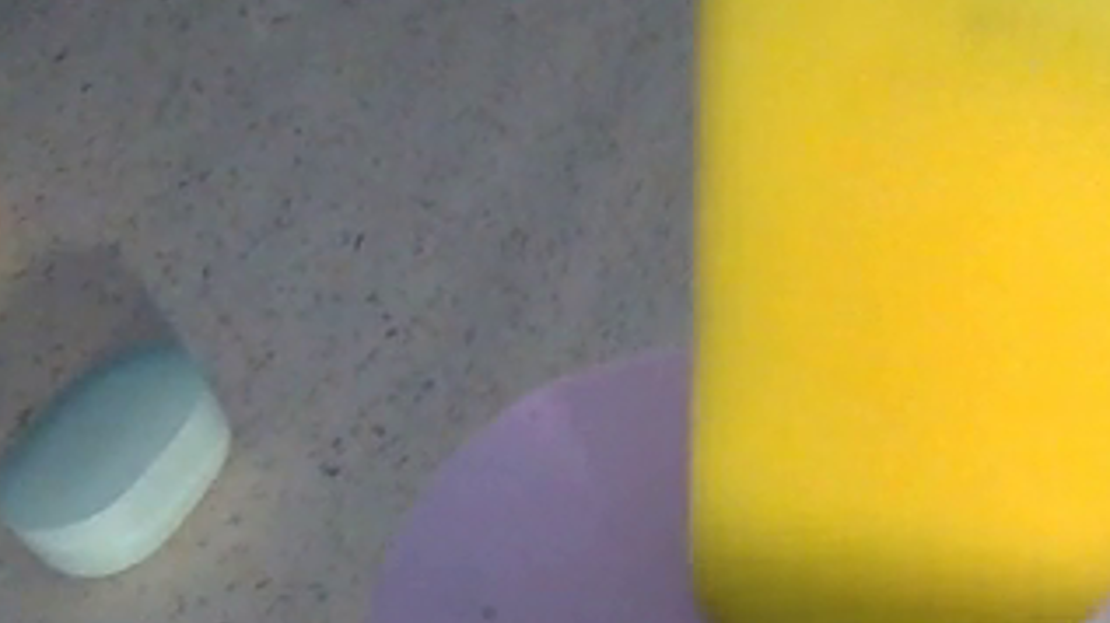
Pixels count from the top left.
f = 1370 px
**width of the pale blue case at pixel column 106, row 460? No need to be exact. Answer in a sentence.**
The span of the pale blue case at pixel column 106, row 460 from edge to edge is 6cm.

